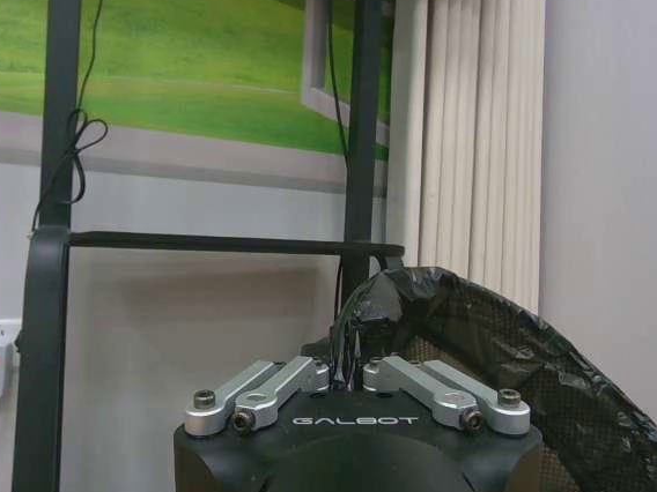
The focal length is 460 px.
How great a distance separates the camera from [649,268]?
2.873ft

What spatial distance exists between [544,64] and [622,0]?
0.603 feet

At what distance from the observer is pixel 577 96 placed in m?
1.009

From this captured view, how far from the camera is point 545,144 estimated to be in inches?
42.42

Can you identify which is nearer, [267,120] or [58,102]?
[58,102]

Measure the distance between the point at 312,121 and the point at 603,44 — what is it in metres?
0.631

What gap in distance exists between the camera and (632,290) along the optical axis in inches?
35.48

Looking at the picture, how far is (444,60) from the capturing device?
0.923 metres

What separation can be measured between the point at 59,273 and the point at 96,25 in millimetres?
473

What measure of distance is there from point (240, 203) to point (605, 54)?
81.9cm

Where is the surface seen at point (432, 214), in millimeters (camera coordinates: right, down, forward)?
(206, -63, 915)

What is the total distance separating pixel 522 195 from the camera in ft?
3.335

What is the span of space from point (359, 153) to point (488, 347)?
0.634 metres

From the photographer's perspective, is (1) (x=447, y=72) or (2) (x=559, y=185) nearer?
(1) (x=447, y=72)

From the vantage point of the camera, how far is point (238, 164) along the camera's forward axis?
0.892m

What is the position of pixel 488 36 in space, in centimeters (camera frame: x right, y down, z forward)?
(34.1, -44.7, 97.5)

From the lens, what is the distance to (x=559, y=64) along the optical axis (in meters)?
1.049

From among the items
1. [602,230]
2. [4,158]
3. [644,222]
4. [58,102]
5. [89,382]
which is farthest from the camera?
[602,230]

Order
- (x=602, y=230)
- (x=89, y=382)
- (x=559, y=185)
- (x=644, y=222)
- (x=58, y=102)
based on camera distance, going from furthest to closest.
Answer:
1. (x=559, y=185)
2. (x=602, y=230)
3. (x=644, y=222)
4. (x=89, y=382)
5. (x=58, y=102)

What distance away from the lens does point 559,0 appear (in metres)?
1.052

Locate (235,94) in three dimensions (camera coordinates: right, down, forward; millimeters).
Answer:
(-182, -297, 884)

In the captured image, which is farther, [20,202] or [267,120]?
[267,120]

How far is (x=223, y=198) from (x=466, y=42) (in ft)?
1.952
